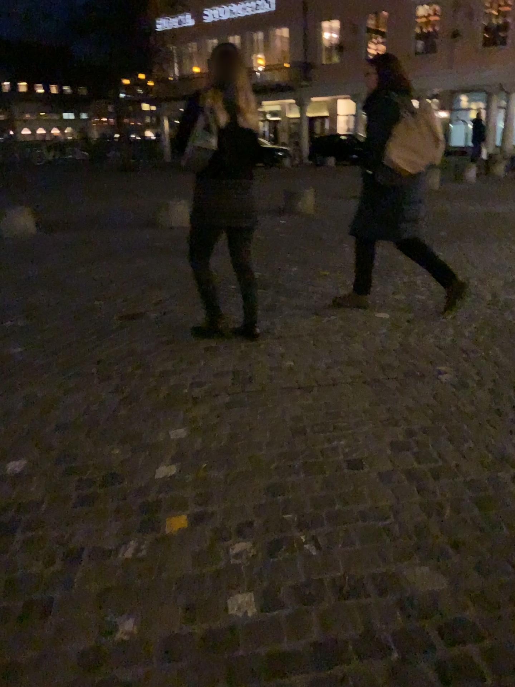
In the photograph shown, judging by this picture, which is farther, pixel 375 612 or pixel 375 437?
pixel 375 437

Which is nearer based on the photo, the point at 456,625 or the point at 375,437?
the point at 456,625

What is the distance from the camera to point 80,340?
3.84 meters

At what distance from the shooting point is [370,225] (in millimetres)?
3783

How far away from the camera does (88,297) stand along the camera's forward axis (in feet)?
16.2

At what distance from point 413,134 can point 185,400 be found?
2.08 m

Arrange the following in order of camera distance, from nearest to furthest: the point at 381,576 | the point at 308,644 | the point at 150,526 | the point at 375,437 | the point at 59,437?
the point at 308,644
the point at 381,576
the point at 150,526
the point at 375,437
the point at 59,437

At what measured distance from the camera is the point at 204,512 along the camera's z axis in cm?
198

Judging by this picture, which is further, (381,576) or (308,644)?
(381,576)

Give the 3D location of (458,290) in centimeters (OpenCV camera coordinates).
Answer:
(159, -36, 448)

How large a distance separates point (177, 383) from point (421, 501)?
150cm

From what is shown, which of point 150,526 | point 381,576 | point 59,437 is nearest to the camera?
point 381,576

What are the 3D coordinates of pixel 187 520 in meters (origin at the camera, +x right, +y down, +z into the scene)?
(-0.23, 0.63, 1.95)

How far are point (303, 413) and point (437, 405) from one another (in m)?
0.62

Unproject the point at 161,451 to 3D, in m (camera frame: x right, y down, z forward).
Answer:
(-0.40, 0.48, 2.40)

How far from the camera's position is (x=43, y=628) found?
61.5 inches

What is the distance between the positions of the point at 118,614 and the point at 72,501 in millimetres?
626

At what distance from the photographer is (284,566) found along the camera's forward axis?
5.61 feet

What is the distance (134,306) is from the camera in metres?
4.57

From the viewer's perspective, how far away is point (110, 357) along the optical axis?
11.5 ft

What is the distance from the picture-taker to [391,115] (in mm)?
3475

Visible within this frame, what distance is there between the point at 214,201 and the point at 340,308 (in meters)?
1.33

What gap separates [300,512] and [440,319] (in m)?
2.29
